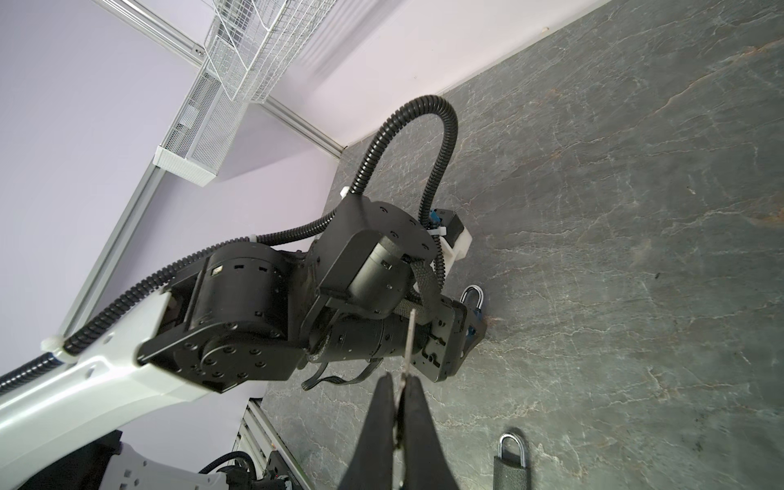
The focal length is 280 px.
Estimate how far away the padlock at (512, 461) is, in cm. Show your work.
Real span ≈ 2.9 cm
Edges: (494, 461), (526, 461)
Span in the image = 526 − 494 = 32 px
Depth = focal length × real span ÷ span in the image = 280 × 2.9 ÷ 32 = 25.4 cm
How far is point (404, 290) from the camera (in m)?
0.18
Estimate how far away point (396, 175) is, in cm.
59.4
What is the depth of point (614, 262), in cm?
26.0
